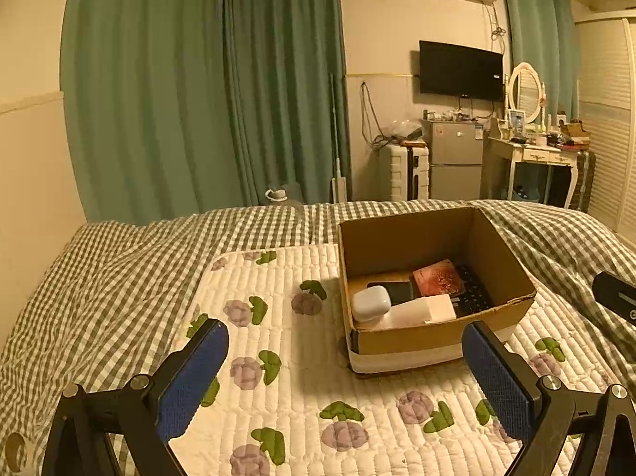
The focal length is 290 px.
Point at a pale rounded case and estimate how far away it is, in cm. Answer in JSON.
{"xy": [370, 302], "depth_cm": 32.9}
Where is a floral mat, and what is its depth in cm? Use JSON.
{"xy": [310, 409], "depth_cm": 26.8}
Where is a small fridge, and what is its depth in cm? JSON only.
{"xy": [454, 156], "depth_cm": 177.0}
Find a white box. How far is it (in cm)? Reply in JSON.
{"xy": [419, 311], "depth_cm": 33.0}
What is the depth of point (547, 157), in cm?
165.8
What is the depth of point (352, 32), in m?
1.727
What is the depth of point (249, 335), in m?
0.344
